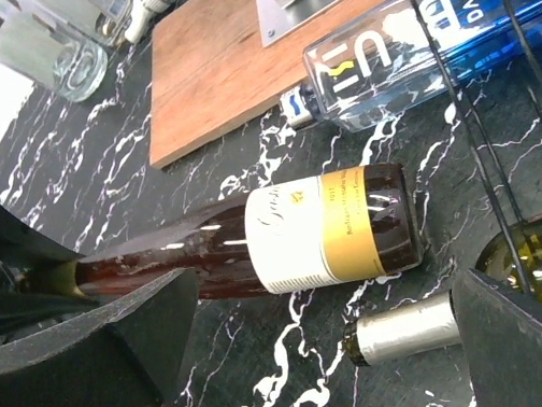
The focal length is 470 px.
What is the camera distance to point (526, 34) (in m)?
0.287

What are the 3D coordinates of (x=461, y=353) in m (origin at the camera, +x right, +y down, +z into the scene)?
(0.123, 0.097, 0.284)

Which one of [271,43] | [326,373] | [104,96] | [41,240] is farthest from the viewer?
[104,96]

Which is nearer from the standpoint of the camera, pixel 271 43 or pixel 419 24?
pixel 419 24

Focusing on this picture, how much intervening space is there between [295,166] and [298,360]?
169mm

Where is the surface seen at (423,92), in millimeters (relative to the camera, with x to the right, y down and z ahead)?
(110, -80, 327)

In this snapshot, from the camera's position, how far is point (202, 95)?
0.527 meters

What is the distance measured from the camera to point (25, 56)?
0.705 meters

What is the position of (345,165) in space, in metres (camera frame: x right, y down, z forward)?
(0.064, -0.032, 0.393)

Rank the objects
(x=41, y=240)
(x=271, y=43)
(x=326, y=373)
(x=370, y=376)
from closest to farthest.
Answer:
(x=370, y=376) < (x=326, y=373) < (x=41, y=240) < (x=271, y=43)

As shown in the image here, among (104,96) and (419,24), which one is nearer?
(419,24)

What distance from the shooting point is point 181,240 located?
330mm

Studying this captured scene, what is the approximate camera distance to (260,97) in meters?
0.466

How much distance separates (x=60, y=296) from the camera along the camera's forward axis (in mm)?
381

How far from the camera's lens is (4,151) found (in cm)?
84.5

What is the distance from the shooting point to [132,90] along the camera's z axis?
2.135 feet

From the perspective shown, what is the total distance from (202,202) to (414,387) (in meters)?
0.281

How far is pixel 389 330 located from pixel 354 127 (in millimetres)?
167

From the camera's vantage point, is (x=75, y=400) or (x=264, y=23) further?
(x=264, y=23)

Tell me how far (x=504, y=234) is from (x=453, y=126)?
0.143 metres

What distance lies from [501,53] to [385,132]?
0.107 metres

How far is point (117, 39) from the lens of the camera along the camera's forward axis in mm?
709

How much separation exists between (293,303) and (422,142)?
0.540ft
